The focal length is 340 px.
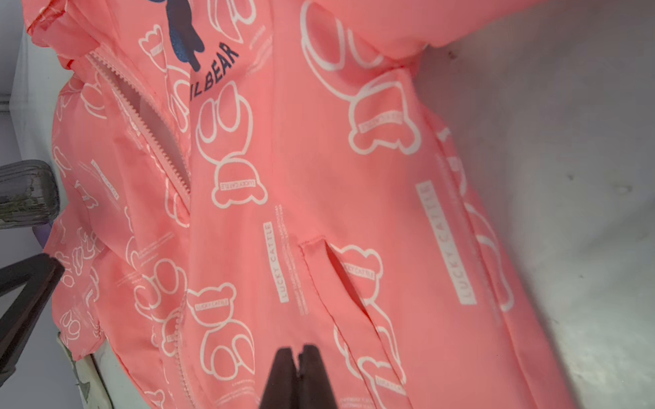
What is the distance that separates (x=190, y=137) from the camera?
0.643ft

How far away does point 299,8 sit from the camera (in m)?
0.123

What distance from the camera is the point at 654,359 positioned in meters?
0.118

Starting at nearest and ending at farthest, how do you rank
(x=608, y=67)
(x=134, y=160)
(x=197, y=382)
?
(x=608, y=67), (x=197, y=382), (x=134, y=160)

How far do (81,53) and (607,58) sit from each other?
350 mm

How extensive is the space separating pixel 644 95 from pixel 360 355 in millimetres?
141

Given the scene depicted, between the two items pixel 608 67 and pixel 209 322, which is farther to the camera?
pixel 209 322

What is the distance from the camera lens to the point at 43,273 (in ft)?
0.862

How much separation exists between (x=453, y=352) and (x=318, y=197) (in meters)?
0.080

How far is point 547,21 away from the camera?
0.112 metres

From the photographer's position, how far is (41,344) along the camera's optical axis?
0.660 metres

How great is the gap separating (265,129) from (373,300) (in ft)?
0.303

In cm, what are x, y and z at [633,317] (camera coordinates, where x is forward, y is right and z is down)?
(11.9, 9.5, 3.3)

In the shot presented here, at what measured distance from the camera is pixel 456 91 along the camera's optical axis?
0.428 ft

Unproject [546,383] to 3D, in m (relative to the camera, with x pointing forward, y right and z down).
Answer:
(0.136, 0.078, 0.060)

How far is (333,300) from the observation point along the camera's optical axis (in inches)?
6.76

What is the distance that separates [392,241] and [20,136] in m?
0.858

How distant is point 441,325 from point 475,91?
3.39 inches

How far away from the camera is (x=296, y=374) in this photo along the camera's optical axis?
8.4cm

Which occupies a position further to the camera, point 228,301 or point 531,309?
point 228,301

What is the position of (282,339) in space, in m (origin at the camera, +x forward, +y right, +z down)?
(0.195, -0.027, 0.071)

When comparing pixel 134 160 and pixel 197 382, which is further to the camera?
pixel 134 160

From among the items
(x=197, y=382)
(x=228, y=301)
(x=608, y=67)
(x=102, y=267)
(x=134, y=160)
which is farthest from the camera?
(x=102, y=267)
